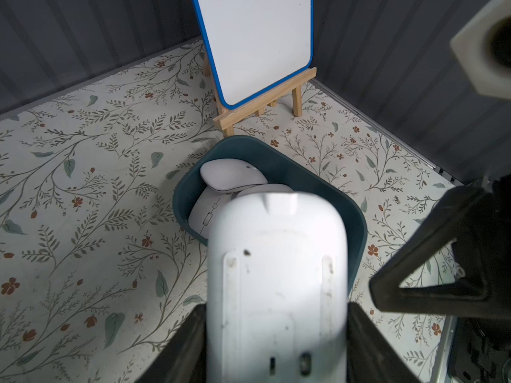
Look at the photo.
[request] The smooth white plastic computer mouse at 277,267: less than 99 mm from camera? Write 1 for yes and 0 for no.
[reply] 1
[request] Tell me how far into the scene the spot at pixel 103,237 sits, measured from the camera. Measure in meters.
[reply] 0.308
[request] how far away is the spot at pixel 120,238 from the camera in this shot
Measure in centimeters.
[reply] 31.0
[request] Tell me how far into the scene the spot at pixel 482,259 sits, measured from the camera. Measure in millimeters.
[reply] 103
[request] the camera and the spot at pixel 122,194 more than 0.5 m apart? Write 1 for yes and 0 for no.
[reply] 0
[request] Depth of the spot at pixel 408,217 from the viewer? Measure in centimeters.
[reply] 37.5
